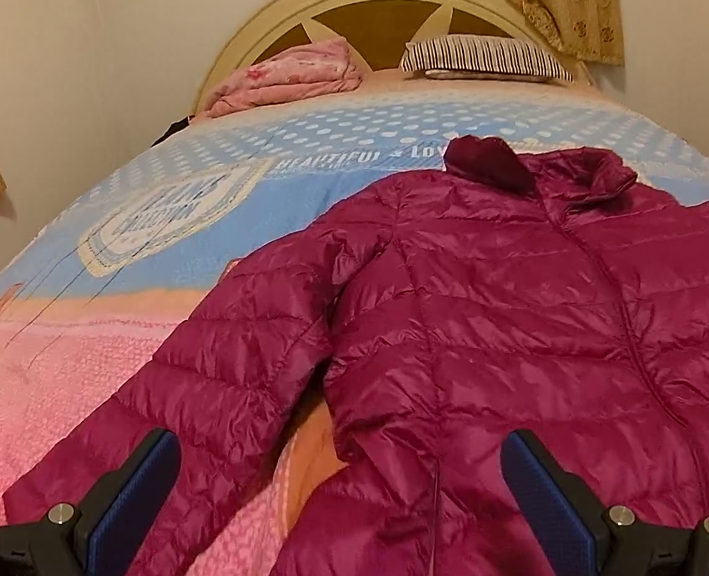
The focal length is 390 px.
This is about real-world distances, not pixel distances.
the spot at pixel 586,380–the spot at pixel 267,12 distance	1890 millimetres
the spot at pixel 103,360 observed depth	285 millimetres
the spot at pixel 560,259 or the spot at pixel 586,380 farther away	The spot at pixel 560,259
sensor-to-spot at pixel 608,368 distance	189 millimetres
the spot at pixel 267,12 depth (from camera)	1421 millimetres
camera-to-spot at pixel 523,14 distance	1252 millimetres
distance camera to the spot at pixel 549,206	363 millimetres
